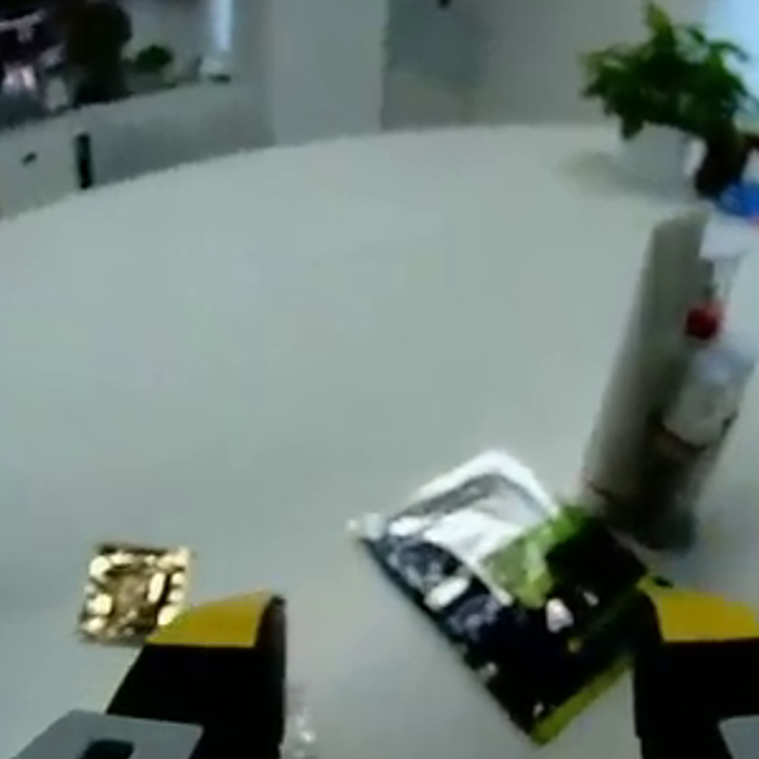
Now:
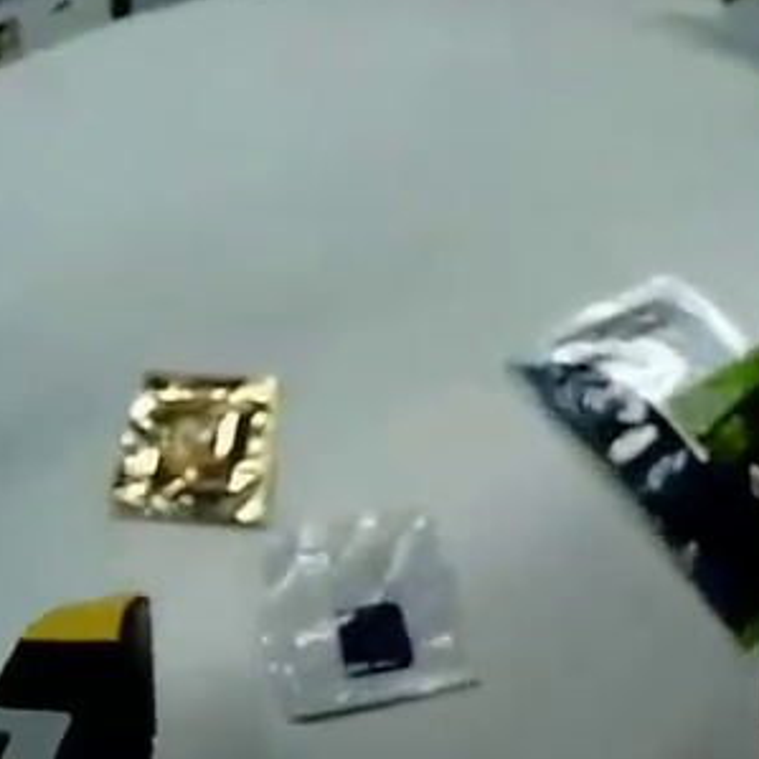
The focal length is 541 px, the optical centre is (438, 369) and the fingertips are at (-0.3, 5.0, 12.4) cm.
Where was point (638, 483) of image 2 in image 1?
[448, 625]
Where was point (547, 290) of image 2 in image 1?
[408, 461]
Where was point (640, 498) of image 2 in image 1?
[449, 637]
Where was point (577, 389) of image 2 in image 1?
[404, 555]
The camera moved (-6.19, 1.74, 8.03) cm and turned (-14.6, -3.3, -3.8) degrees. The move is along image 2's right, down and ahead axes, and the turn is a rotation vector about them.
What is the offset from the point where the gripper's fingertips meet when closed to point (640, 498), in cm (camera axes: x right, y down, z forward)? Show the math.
Same point in image 1: (449, 637)
Lens distortion: too large to triangulate
Depth by eye: about 18.6 cm
Right of the camera: about 7.5 cm
Down from the camera: about 4.8 cm
From the fingertips = (right, down, depth) - fingertips = (7.5, 4.8, 18.6) - (-0.3, 5.0, 12.4) = (7.8, -0.2, 6.2) cm
Is that point where the fingertips would close? no
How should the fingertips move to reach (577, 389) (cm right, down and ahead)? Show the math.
Same point in image 1: (404, 555)
Lens distortion: small
With the camera's turn undone = (404, 555) rotated by (14.6, 3.3, 3.8) degrees = (429, 409)
Disparity in x = 429 - 577 = -148 px
Pixels from centre = 429 - 438 = -9 px
Depth = (focal length * move right - pixels from centre * move ahead) / disparity = (541 * (-6.19) - (-9) * 8.03) / (-148) = (-3348.79 - (-72.27)) / (-148) = -3276.52 / (-148) = 22.1 cm
Right of the camera = (x - centre x) * depth / focal length = (577 - 438) * 22.1 / 541 = 5.7 cm
Down from the camera = (y - centre y) * depth / focal length = (389 - 369) * 22.1 / 541 = 0.8 cm
From the fingertips = (right, down, depth) - fingertips = (5.7, 0.8, 22.1) - (-0.3, 5.0, 12.4) = (6.0, -4.2, 9.7) cm
Is that point where the fingertips would close? no
